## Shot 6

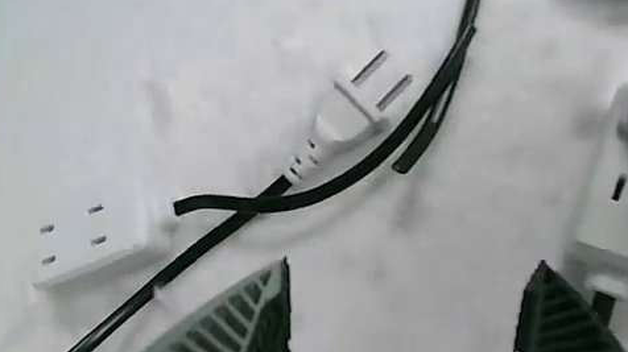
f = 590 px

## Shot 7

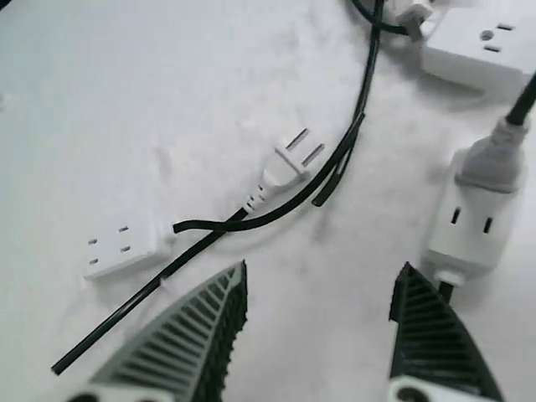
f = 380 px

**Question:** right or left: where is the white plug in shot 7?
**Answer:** left

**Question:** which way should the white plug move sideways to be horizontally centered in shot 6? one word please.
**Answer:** right

